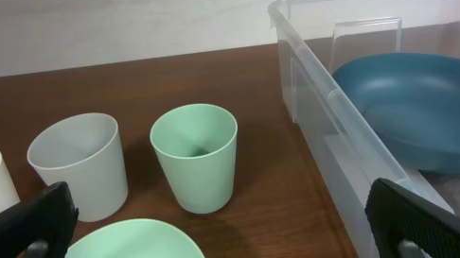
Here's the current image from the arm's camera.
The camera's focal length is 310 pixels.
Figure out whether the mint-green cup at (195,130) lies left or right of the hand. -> Left, that's it.
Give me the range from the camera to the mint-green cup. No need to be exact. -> Around 0.31 m.
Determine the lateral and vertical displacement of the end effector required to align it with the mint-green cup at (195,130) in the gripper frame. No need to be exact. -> You'd move 0.03 m left and 0.10 m down.
